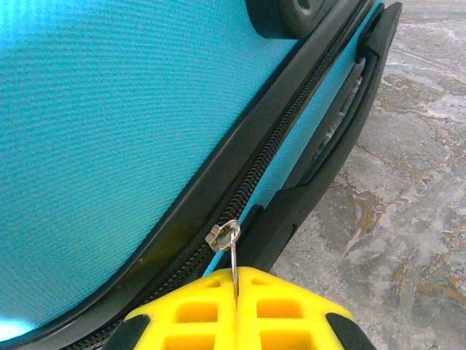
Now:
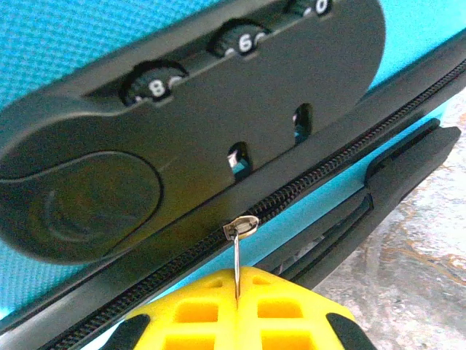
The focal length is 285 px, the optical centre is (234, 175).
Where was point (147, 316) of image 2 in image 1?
on the gripper
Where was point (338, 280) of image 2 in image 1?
[366, 312]
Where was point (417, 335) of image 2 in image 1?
out of view
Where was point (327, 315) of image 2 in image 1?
on the gripper
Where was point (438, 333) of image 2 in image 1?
out of view
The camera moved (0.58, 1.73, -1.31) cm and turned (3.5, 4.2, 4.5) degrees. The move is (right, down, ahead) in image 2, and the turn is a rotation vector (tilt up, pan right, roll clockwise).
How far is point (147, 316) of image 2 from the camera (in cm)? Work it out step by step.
Same point in image 1: it moves with the camera, so can't triangulate
Depth ≈ 6.4 cm
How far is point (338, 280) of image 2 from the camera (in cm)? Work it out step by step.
Same point in image 1: (366, 312)
Lens distortion: small
Without the rotation = (366, 312) rotated by (-3.5, -4.2, -4.5) degrees = (356, 319)
Disparity in y = 319 − 280 = 39 px
Pixels from centre = 319 − 175 = 144 px
Depth = (focal length × move down − pixels from centre × move ahead) / disparity = (285 × 1.73 − 144 × (-1.31)) / 39 = (493.05 − (-188.64)) / 39 = 681.69 / 39 = 17.5 cm
